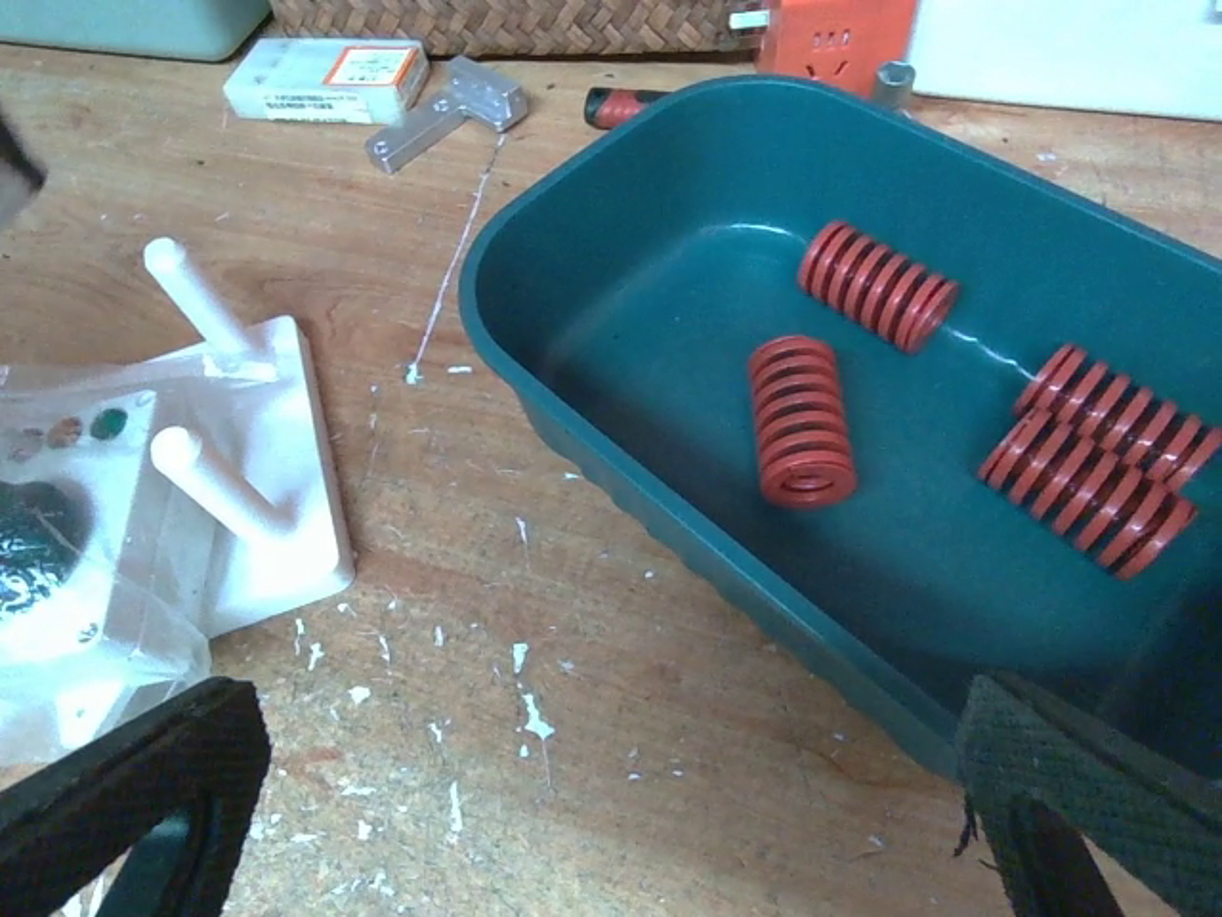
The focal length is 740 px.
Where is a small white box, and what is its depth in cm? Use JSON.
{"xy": [350, 81], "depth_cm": 37.6}
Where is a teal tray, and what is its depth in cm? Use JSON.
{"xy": [625, 285], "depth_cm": 29.9}
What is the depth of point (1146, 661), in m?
0.21
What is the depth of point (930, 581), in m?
0.23
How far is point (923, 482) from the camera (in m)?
0.25
